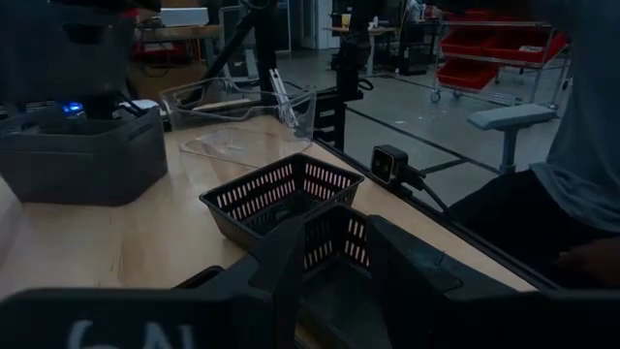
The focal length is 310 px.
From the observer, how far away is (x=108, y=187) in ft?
1.29

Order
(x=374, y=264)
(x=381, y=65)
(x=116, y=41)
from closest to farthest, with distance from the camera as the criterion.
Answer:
(x=374, y=264) → (x=116, y=41) → (x=381, y=65)

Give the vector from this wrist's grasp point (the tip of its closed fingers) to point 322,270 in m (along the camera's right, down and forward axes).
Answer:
(-0.001, 0.074, 0.203)

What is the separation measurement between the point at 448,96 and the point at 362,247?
4165 millimetres

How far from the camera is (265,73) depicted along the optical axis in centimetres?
76.8

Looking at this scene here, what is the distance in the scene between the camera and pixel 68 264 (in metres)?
0.33

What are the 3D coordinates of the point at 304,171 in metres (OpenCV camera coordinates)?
(-0.011, -0.009, 0.425)

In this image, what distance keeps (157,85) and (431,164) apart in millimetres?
2345

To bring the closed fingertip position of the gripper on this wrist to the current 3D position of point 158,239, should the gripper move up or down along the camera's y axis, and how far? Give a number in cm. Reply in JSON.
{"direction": "down", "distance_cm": 5.3}

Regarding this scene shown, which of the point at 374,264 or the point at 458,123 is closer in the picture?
the point at 374,264

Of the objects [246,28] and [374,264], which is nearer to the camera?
[374,264]

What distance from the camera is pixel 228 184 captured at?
1.164ft

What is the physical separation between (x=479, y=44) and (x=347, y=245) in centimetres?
352.9

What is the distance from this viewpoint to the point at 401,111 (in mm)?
3502

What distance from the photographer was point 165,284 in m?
0.30

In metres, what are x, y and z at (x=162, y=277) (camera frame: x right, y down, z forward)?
(-0.149, 0.099, 0.308)

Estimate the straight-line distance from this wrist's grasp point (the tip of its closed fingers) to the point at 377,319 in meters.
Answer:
0.19

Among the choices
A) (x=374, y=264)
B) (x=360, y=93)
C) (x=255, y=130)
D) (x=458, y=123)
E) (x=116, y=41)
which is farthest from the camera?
(x=458, y=123)

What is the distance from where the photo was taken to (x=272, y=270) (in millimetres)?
66

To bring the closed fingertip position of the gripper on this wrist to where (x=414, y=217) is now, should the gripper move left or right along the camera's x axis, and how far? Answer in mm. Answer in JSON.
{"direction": "right", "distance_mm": 116}

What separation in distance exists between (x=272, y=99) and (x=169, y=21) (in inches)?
82.93

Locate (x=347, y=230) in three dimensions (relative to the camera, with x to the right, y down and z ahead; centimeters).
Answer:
(3.5, 5.3, 31.8)

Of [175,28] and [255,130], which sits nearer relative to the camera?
[255,130]

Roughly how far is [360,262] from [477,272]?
25.5 cm

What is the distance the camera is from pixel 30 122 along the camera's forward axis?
1.433ft

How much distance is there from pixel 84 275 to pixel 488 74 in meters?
3.77

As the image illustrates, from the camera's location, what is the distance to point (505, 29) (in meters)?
2.89
